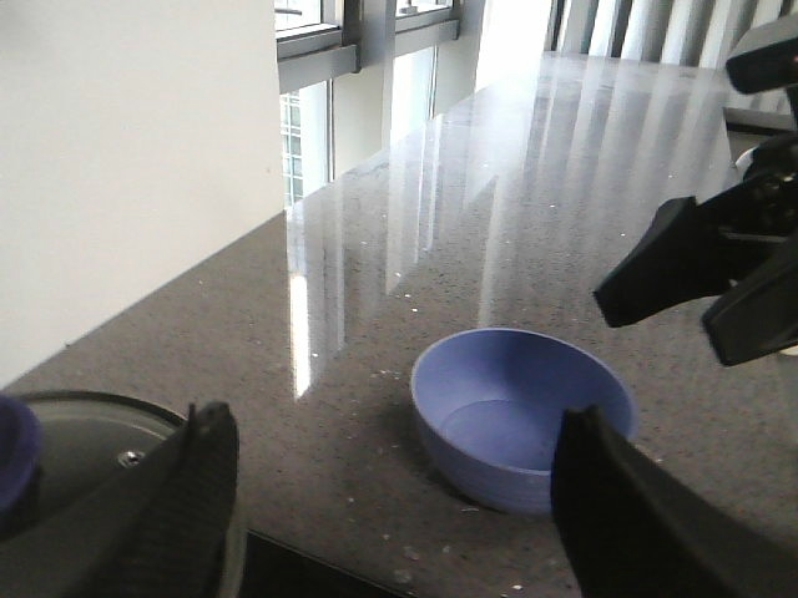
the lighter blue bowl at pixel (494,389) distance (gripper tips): 37.7 centimetres.
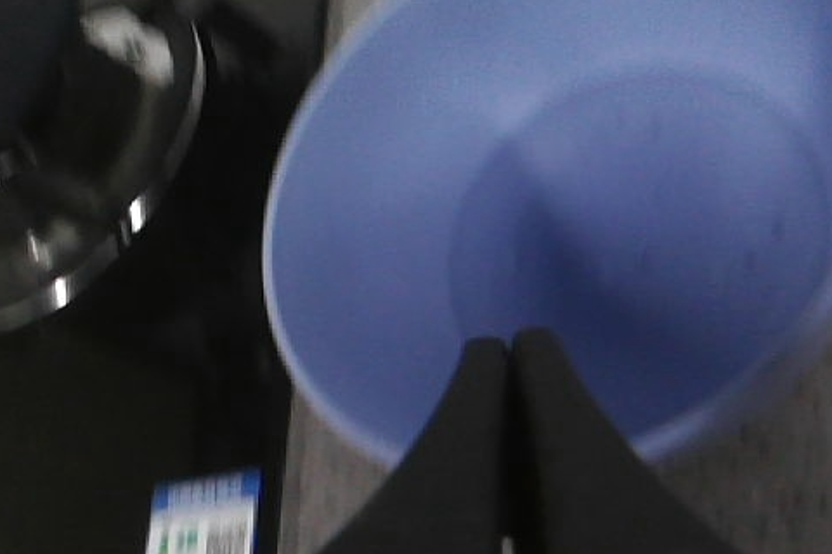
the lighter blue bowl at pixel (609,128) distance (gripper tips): 14.8 centimetres.
